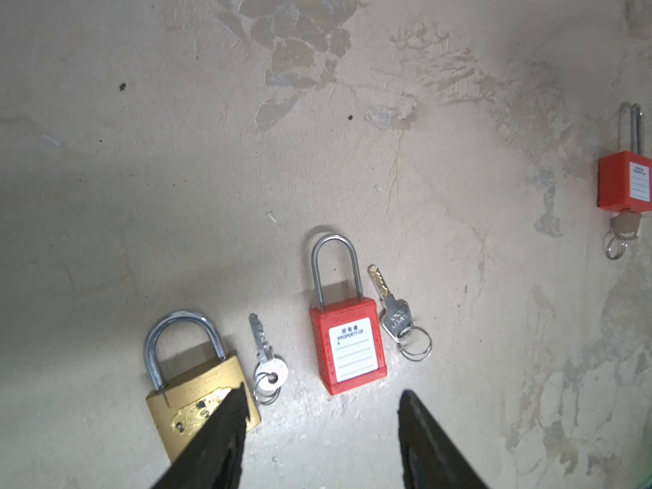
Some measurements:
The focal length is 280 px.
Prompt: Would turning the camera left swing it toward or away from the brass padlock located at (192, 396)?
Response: Toward.

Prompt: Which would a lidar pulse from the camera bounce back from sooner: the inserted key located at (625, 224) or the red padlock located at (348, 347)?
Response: The red padlock.

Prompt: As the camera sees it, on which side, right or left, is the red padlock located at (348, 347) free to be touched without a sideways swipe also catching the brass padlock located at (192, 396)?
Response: Right.

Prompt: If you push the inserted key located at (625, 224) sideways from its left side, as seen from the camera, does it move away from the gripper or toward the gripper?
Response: Away from the gripper.

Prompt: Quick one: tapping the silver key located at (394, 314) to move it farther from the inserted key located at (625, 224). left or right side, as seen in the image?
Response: Right.

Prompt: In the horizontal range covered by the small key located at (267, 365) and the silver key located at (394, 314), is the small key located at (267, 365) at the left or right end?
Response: Left.

